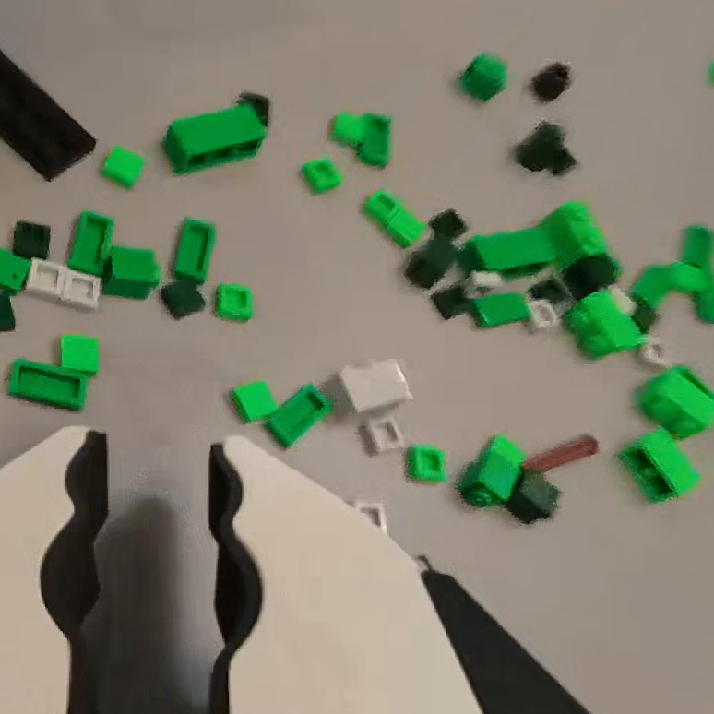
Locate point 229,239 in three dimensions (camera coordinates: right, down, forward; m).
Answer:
(-0.034, -0.027, 0.191)

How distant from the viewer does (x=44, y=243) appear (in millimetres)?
161

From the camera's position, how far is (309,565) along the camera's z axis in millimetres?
93

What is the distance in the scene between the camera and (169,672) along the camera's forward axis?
5.23 inches

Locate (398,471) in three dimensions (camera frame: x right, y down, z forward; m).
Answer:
(0.008, 0.029, 0.182)

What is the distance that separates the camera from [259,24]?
23.2cm

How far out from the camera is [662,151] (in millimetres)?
293

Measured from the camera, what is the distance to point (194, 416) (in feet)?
0.533

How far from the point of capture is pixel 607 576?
0.649ft

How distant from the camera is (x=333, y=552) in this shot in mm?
97

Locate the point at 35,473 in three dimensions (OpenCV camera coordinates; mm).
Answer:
(-48, 17, 102)

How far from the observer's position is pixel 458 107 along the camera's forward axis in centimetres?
25.5
